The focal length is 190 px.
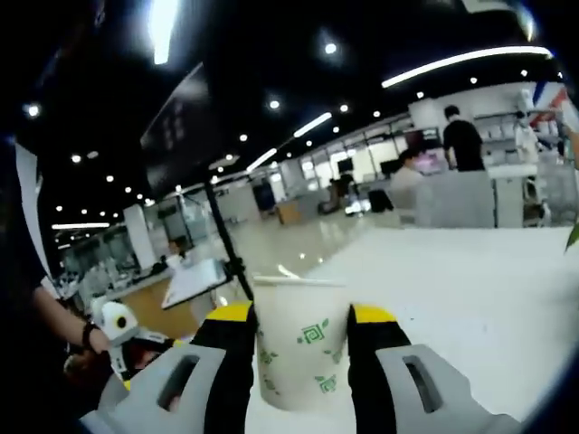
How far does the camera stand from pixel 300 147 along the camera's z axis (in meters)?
5.486

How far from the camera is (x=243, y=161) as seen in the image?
565.6cm

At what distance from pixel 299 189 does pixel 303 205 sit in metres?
0.640

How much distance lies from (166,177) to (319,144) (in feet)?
17.524

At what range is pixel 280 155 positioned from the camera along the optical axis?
5.586 metres

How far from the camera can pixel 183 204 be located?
17.853 ft

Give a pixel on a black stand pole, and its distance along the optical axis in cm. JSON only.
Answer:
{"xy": [226, 244], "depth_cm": 75.1}

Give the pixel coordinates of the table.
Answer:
(470, 289)

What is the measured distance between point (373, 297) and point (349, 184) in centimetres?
492.7

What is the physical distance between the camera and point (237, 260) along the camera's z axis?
767 mm

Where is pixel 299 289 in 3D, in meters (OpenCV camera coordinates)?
(0.000, 0.037, 0.097)

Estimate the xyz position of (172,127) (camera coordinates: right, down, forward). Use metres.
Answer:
(-0.458, -0.335, 0.524)

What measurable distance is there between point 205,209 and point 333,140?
4.545 metres

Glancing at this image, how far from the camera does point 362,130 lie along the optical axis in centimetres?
500.9

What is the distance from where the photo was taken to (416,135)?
215.9 centimetres

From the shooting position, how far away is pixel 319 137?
5.330 meters

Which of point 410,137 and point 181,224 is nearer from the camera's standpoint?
point 410,137

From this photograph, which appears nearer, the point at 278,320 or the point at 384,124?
the point at 278,320

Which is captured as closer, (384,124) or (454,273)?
(454,273)
